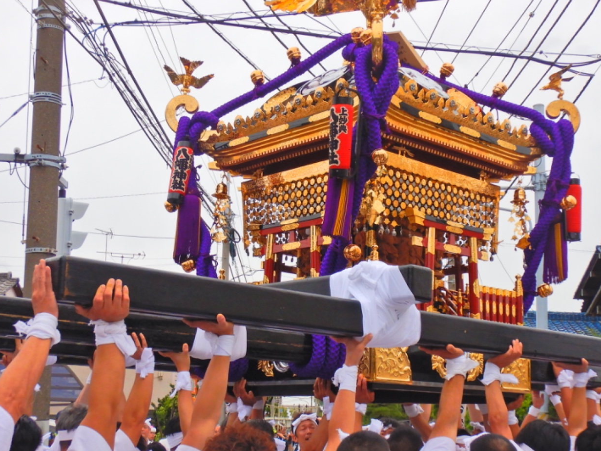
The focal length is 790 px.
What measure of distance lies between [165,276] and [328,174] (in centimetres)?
205

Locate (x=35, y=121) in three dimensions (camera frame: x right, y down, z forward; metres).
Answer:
(-2.01, -0.78, 6.07)

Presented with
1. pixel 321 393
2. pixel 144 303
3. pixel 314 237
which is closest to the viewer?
pixel 144 303

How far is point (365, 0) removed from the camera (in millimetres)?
4661

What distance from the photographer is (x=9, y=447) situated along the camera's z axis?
198cm

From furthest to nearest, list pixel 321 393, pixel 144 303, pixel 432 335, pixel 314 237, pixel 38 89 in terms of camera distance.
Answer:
pixel 38 89 > pixel 314 237 > pixel 321 393 > pixel 432 335 > pixel 144 303

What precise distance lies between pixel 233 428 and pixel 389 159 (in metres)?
2.73

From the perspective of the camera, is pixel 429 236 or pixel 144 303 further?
pixel 429 236

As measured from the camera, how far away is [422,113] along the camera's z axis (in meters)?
4.77

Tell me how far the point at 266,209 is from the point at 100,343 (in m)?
3.06

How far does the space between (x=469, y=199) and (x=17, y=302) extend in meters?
3.18

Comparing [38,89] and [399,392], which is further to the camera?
[38,89]

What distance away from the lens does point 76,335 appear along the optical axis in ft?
11.1

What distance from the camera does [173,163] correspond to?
16.7 ft

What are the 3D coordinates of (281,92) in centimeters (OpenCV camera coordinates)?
(-12, -87, 528)

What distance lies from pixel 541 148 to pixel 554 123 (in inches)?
7.3

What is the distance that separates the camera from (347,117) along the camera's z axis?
164 inches

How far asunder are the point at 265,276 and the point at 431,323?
99.1 inches

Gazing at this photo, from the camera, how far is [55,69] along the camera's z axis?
20.4ft

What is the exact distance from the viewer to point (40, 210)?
6006 mm

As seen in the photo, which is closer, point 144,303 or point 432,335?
point 144,303

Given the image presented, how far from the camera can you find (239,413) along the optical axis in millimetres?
4772

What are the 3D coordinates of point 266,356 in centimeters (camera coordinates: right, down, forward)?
(-17, 64, 383)
